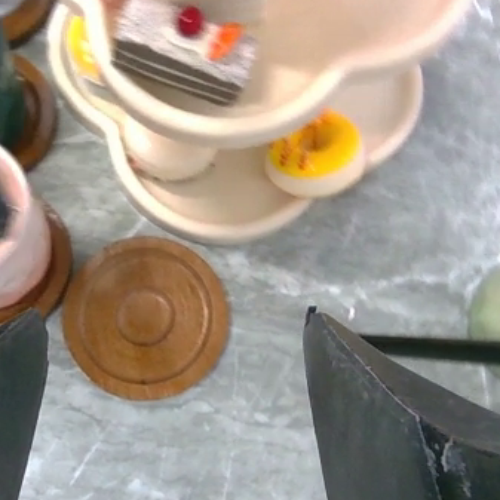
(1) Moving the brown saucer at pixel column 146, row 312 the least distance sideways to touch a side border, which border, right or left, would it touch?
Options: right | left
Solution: left
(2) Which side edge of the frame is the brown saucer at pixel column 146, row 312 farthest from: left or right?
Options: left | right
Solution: right
